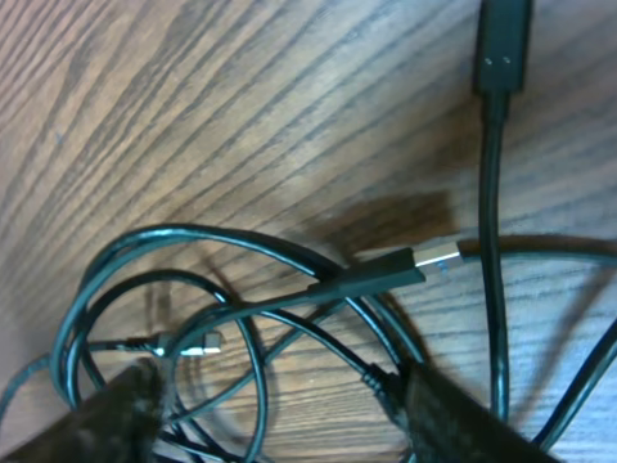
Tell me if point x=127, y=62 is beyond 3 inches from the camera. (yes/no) yes
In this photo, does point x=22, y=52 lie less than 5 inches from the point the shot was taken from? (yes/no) no
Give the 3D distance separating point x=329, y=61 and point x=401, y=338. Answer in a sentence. The distance from point x=329, y=61 to point x=401, y=338 is 3.9 inches.
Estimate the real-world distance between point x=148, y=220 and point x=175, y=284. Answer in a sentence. The actual distance between point x=148, y=220 and point x=175, y=284 is close to 1.3 inches.
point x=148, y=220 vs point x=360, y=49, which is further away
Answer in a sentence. Between point x=360, y=49 and point x=148, y=220, the one that lies farther from the camera is point x=148, y=220.
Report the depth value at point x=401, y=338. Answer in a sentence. In camera coordinates, point x=401, y=338 has a depth of 6.0 inches.
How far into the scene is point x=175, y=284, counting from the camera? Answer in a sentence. Measured from the camera, point x=175, y=284 is 7.5 inches away.
